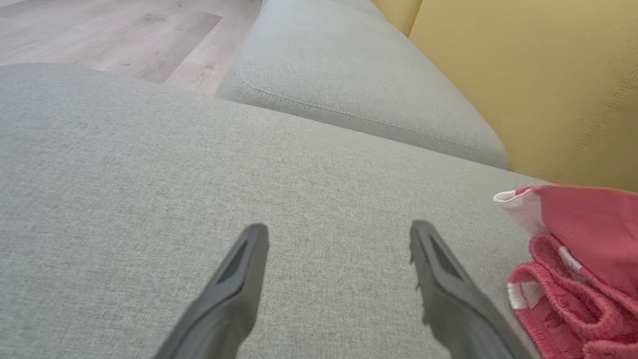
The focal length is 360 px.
<question>Seen from the camera, which is farther off, the surface at 620,125 or the surface at 275,3?</question>
<answer>the surface at 275,3</answer>
<question>Nearer to camera: the surface at 339,326, or the surface at 505,250?</question>
<answer>the surface at 339,326</answer>
<question>So how far away from us is the surface at 181,273 in this picture, in inches?</question>
<answer>approximately 8.1 inches</answer>
<question>Is the surface at 339,84 more in the foreground than the surface at 181,351? (Y/N)</question>
<answer>N</answer>
